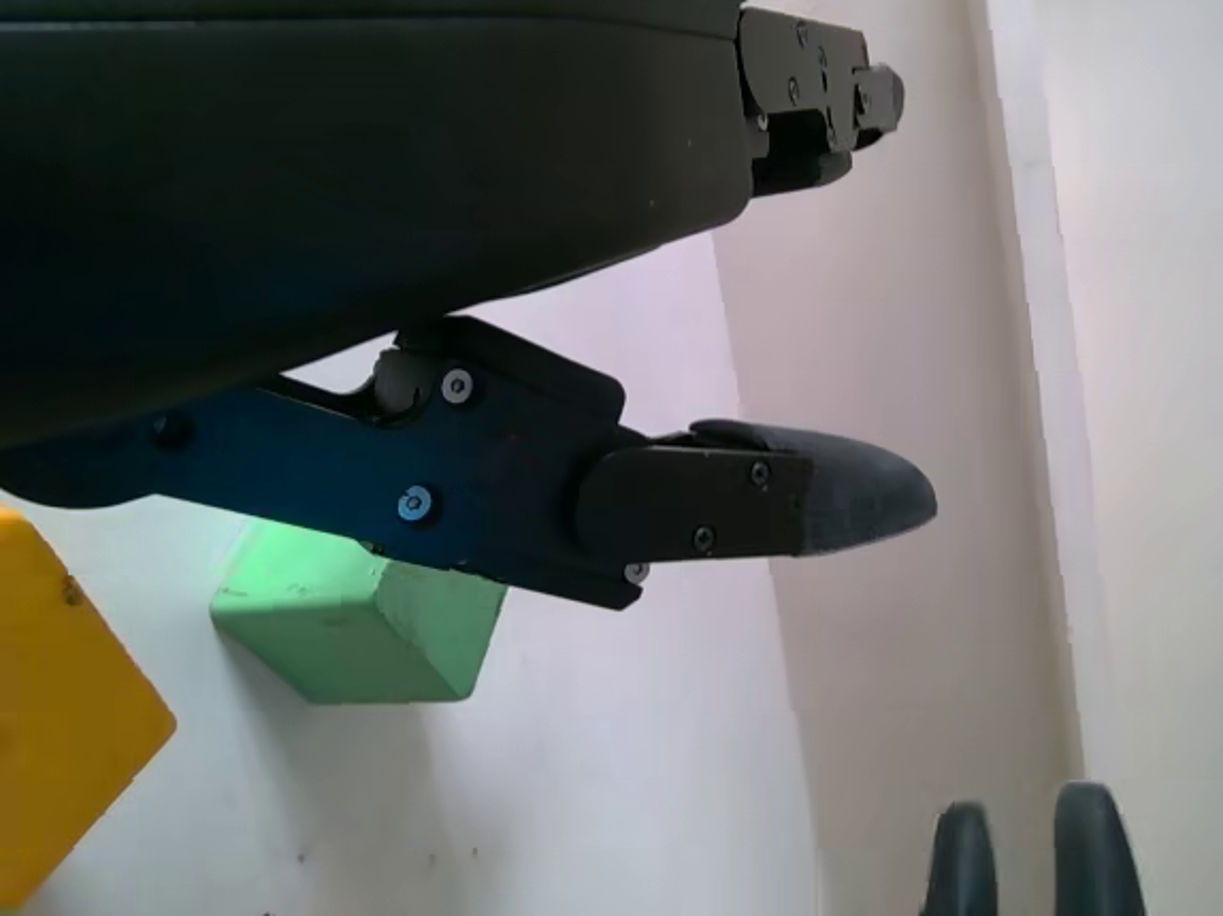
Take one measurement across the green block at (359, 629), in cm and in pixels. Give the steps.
Physical span ≈ 6.1 cm
Opposite edges: (220, 589), (480, 664)
Span in the image = √((480 - 220)² + (664 - 589)²) = 271 px
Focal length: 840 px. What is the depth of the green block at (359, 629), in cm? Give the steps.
Distance from the camera = focal length × physical span / span in the image = 840 × 6.1 / 271 = 18.9 cm
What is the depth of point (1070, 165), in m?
0.587
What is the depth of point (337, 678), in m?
0.196
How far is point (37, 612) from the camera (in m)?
0.111
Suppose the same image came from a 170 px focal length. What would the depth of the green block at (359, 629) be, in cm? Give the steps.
Distance from the camera = focal length × physical span / span in the image = 170 × 6.1 / 271 = 3.8 cm
